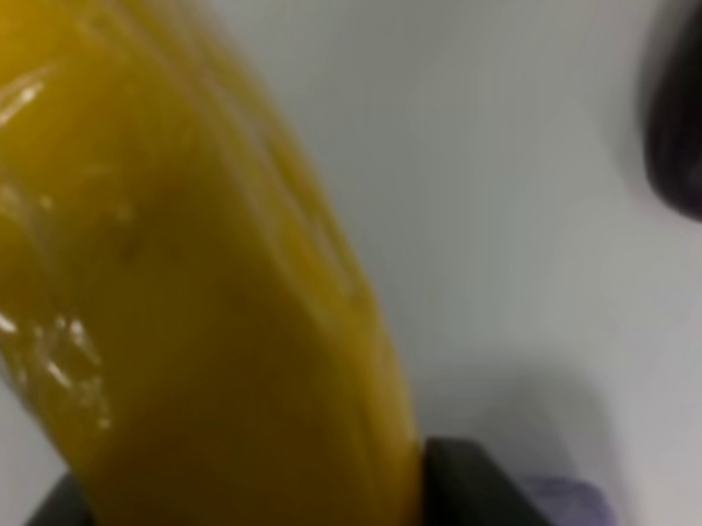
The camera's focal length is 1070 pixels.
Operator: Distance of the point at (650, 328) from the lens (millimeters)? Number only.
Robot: 304
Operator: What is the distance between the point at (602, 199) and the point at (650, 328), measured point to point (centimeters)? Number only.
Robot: 3.9
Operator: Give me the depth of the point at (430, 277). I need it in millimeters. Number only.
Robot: 308
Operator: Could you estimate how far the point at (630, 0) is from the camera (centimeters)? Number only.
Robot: 29.5
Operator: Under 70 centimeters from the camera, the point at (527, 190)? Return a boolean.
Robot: True
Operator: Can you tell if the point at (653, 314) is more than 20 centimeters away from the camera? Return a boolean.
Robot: True
